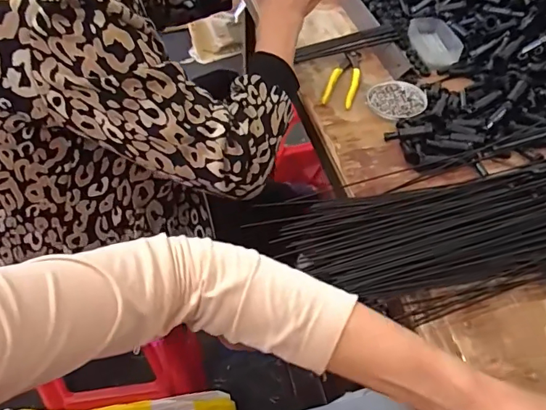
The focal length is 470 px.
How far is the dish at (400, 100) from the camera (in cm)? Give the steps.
Edge pixels: (366, 100), (427, 100)
Actual size across the line of sight ~ 9.9 cm
Size in pixels = 427 - 366 = 61 px
Distance = focal length * actual size / size in pixels = 470 * 9.9 / 61 = 76.3 cm
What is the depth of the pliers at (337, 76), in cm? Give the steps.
Edge pixels: (346, 52), (326, 105)
Actual size across the line of sight ~ 9.8 cm
Size in pixels = sqrt((346 - 326)**2 + (105 - 52)**2) = 57 px
Distance = focal length * actual size / size in pixels = 470 * 9.8 / 57 = 80.8 cm
